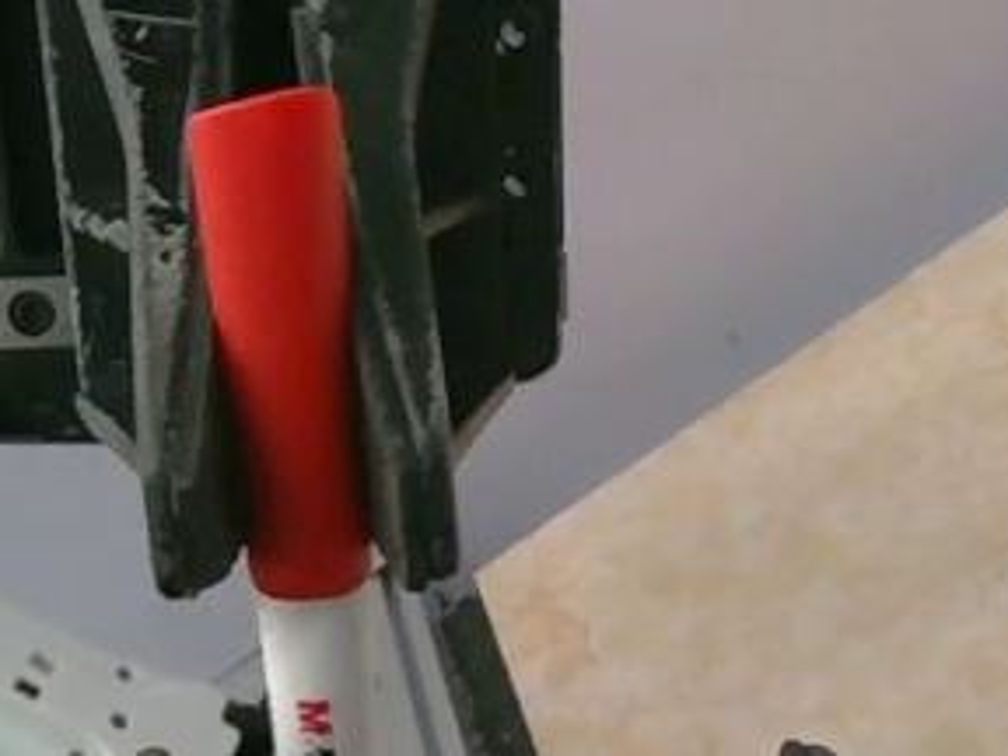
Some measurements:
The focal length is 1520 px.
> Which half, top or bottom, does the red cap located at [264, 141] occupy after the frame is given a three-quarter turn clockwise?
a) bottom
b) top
a)
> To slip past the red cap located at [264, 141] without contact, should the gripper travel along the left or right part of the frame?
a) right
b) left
a)
